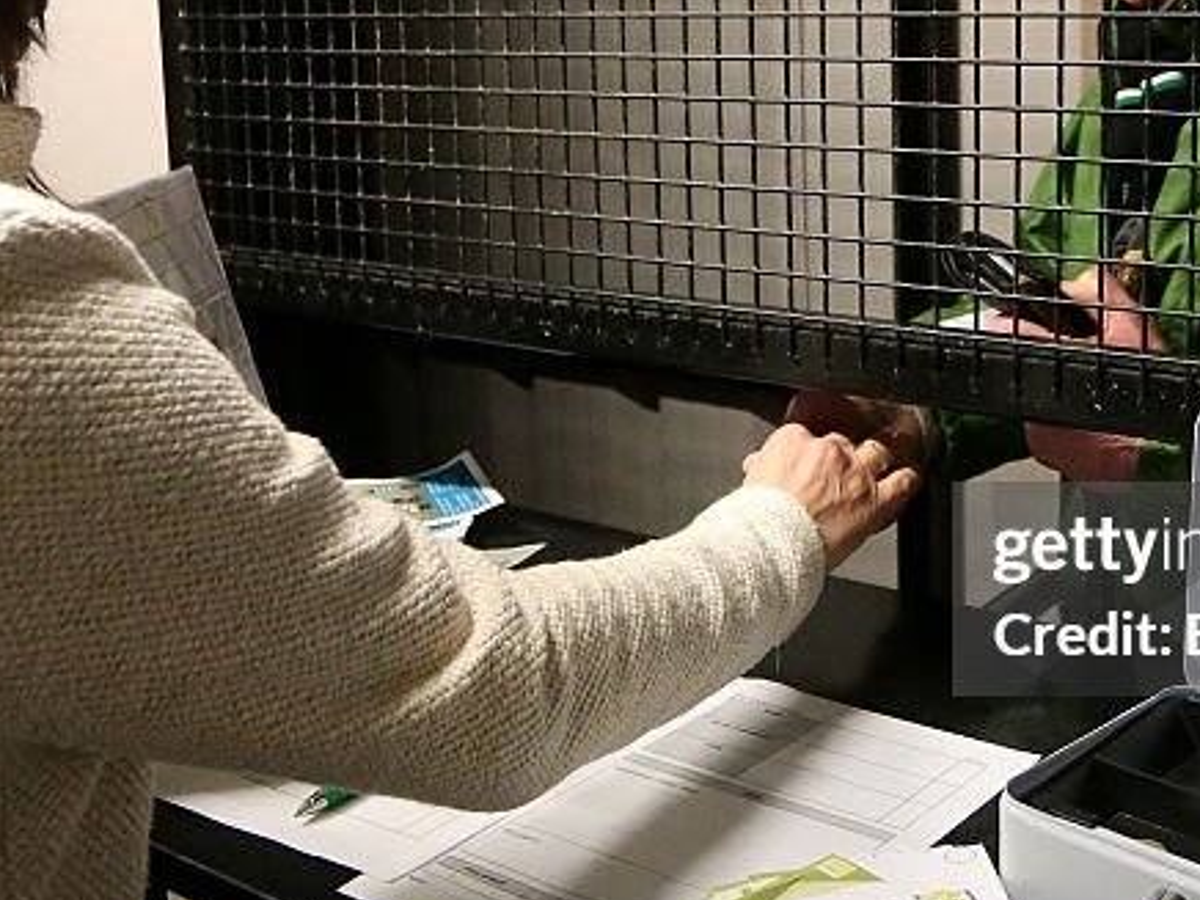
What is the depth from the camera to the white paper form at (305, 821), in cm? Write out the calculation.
Opposite edges: (159, 782), (477, 832)
True span across the line of sight ≈ 21.2 cm
Span in the image = √((477 − 159)² + (832 − 782)²) = 322 px
Focal length ≈ 1730 px
Distance from the camera = focal length × true span / span in the image = 1730 × 21.2 / 322 = 113.9 cm
